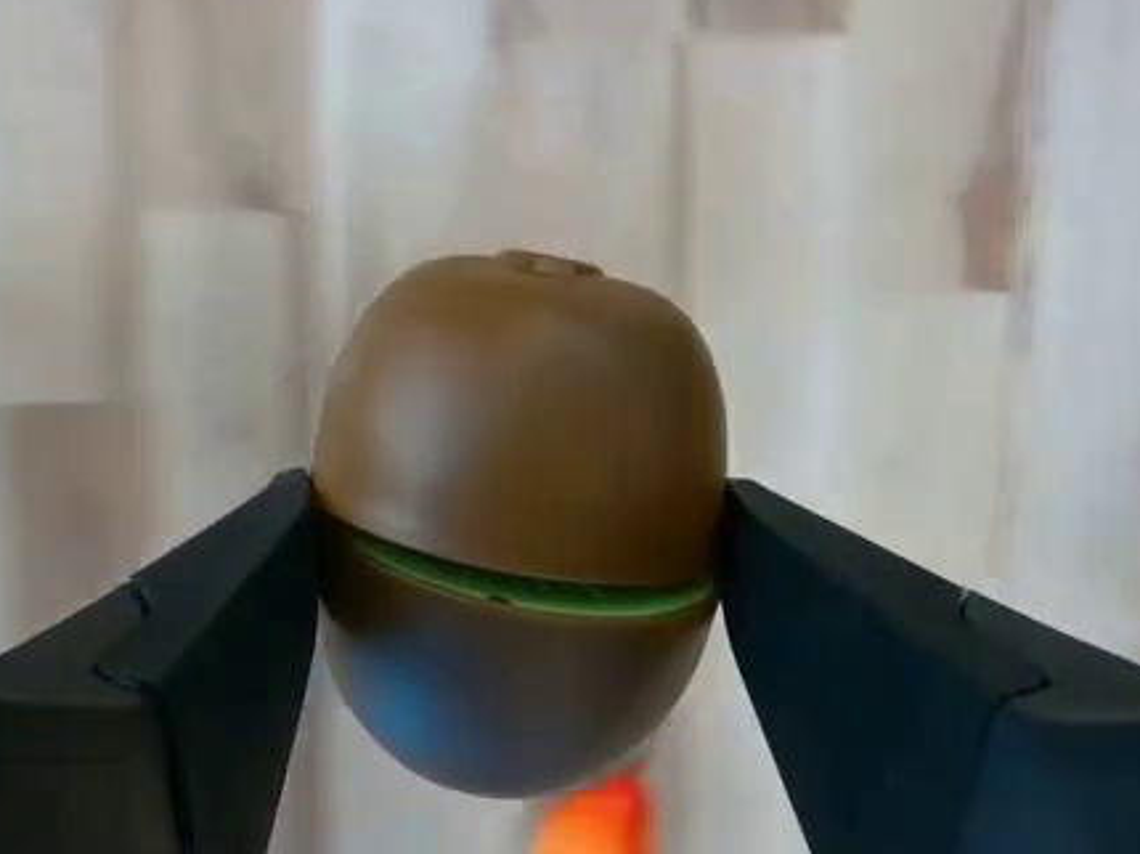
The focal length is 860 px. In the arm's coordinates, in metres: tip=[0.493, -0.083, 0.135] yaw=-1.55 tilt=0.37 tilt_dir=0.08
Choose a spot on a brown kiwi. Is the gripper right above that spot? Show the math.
Brown kiwi: at (520, 454)
Spot straight below the gripper: (523, 534)
Offset right in the picture ≈ -0.001 m
Offset up in the picture ≈ 0.011 m
Picture right, in the arm's axes = (cos(yaw), sin(yaw)) = (cos(-1.55), sin(-1.55)) = (0.021, -1.000)
Picture up, in the arm's axes = (-sin(yaw), cos(yaw)) = (1.000, 0.021)
Move = offset right · picture right + offset up · picture up = -0.001 · (0.021, -1.000) + 0.011 · (1.000, 0.021) = (0.011, 0.001) m
Goal = tip + move = (0.493, -0.083) + (0.011, 0.001) = (0.504, -0.082) m
Length of the move = √(0.011² + 0.001²) = 0.011 m
Lined up (within 0.02 m)? 0.011 < 0.02, so yes
